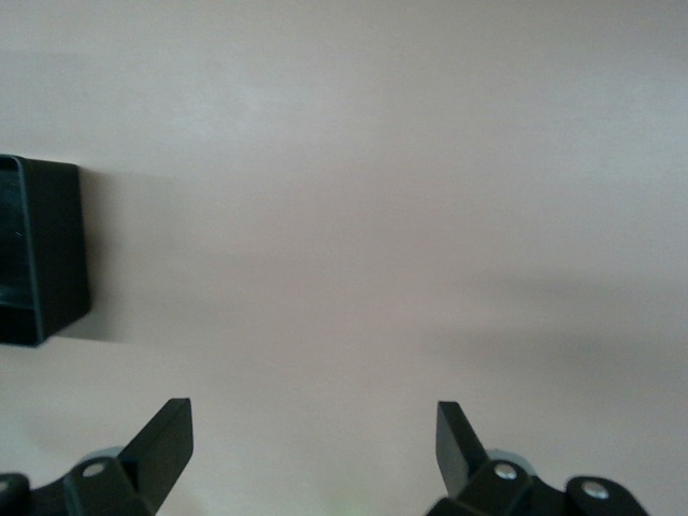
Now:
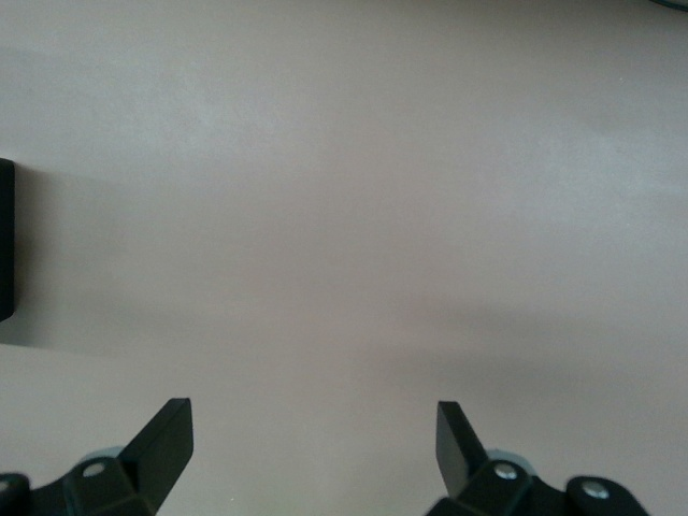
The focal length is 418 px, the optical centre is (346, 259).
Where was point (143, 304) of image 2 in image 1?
[206, 296]
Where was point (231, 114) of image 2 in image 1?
[278, 95]
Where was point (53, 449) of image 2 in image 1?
hidden
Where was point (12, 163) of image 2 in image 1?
[75, 167]
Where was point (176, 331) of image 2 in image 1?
[240, 321]
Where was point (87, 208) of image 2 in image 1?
[146, 204]
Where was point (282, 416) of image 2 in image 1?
[349, 403]
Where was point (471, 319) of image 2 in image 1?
[548, 296]
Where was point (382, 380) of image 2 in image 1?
[452, 363]
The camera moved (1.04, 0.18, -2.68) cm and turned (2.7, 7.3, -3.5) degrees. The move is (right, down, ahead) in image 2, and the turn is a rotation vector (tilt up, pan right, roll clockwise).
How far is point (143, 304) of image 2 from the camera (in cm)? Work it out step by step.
Same point in image 1: (206, 296)
Lens distortion: small
Without the rotation = (206, 296) rotated by (-2.7, -7.3, 3.5) degrees = (140, 308)
Disparity in y = 308 - 304 = 4 px, too small to triangulate
Estimated depth ≈ 58.7 cm
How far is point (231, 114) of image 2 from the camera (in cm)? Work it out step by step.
Same point in image 1: (278, 95)
Lens distortion: small
Without the rotation = (278, 95) rotated by (-2.7, -7.3, 3.5) degrees = (233, 108)
Disparity in y = 108 - 114 = -6 px, too small to triangulate
Estimated depth ≈ 54.6 cm
